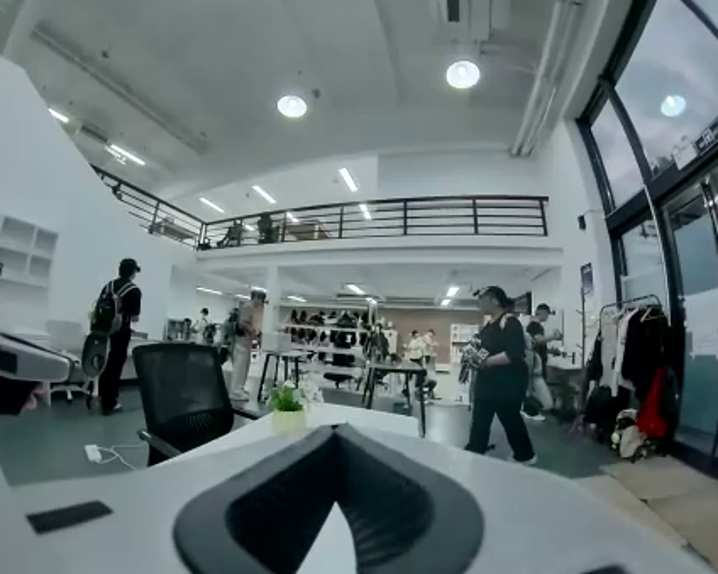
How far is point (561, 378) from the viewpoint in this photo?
2893 mm

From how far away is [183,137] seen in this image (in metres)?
4.532

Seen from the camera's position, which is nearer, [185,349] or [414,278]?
[185,349]

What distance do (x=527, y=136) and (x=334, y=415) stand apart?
5100 millimetres

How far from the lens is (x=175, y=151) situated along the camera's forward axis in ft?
15.989

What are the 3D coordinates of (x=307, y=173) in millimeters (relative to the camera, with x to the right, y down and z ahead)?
(-1105, -2518, 5320)

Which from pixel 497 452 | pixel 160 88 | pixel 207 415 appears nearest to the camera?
pixel 207 415

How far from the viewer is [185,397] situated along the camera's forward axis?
3.023 ft

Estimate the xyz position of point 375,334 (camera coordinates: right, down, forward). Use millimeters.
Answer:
(227, 652, 3475)

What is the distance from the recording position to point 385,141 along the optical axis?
455.2 centimetres

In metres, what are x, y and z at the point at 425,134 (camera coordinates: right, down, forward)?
(1.275, -2.836, 4.367)

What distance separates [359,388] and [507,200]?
4.412 m

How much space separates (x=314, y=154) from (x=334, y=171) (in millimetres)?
581

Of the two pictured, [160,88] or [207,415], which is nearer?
[207,415]

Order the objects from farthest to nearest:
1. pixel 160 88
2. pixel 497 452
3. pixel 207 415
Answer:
pixel 160 88
pixel 497 452
pixel 207 415

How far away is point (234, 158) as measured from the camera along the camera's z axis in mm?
5145

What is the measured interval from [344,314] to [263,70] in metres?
4.825

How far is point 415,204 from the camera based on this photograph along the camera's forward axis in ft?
14.960

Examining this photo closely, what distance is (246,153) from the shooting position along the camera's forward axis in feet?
16.688

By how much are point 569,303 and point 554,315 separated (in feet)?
1.371

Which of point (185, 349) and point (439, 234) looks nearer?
point (185, 349)

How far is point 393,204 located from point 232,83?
12.604ft

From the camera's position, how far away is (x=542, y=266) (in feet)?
12.275
